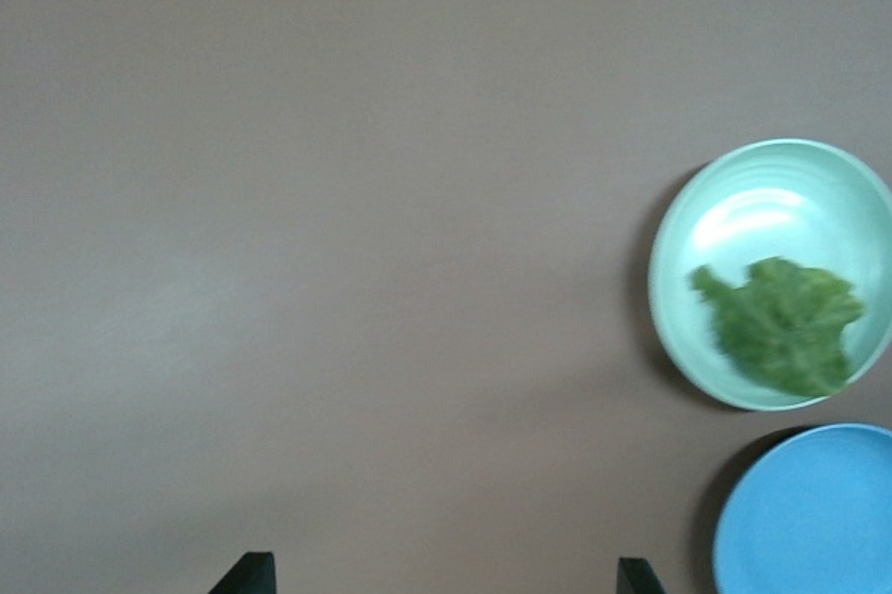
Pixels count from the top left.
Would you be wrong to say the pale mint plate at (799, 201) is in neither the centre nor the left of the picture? no
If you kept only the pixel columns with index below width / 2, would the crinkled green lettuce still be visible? no
